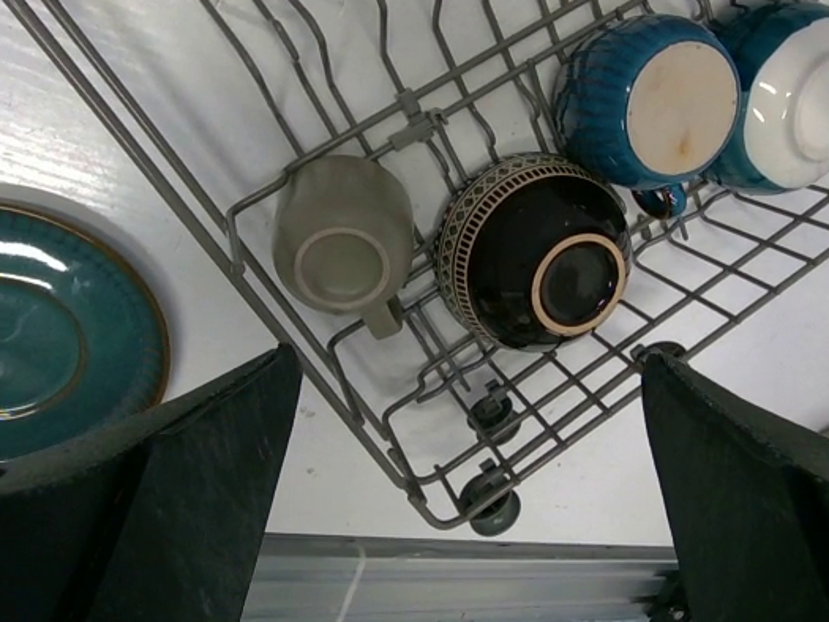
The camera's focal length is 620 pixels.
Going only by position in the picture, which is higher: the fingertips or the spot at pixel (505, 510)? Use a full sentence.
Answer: The fingertips are higher in the picture.
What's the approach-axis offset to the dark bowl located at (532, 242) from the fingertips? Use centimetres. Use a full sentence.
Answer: The remaining forward travel before the fingers are even with the dark bowl located at (532, 242) is 12.5 cm.
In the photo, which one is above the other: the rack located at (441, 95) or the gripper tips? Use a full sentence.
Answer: In the photo, the rack located at (441, 95) is above the gripper tips.
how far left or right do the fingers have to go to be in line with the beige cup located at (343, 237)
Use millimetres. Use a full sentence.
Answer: The lateral offset of the beige cup located at (343, 237) from the gripper fingertips is 58 mm to the left.
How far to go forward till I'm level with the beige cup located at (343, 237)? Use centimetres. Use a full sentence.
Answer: The beige cup located at (343, 237) lies ahead of the gripper tips, along the gripper axis, by 9.8 cm.
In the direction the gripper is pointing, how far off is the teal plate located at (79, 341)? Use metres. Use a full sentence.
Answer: Along the gripper's pointing direction, the teal plate located at (79, 341) lies ahead of the fingertips by 0.075 m.
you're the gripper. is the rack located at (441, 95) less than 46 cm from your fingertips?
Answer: Yes
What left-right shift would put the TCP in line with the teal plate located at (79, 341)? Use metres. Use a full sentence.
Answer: The sideways correction needed to align the end effector with the teal plate located at (79, 341) is 0.184 m to the left.
